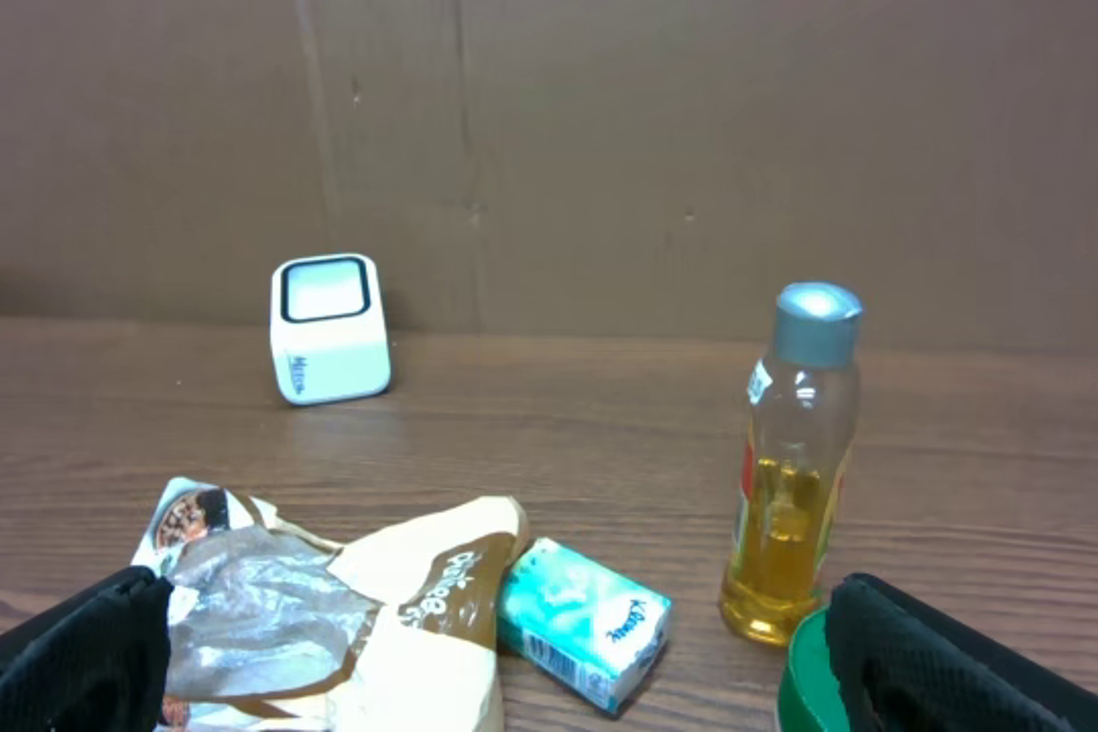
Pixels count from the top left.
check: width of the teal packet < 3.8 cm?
no
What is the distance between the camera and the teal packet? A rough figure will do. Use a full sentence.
Relative to the camera, the teal packet sits at a depth of 29 cm.
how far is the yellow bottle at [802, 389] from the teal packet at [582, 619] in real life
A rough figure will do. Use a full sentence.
The direct distance between the teal packet at [582, 619] and the yellow bottle at [802, 389] works out to 14 cm.
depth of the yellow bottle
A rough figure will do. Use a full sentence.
The picture puts the yellow bottle at a depth of 26 cm.
